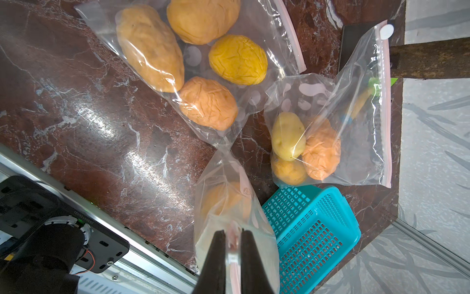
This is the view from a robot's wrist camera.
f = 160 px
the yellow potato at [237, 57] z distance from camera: 22 cm
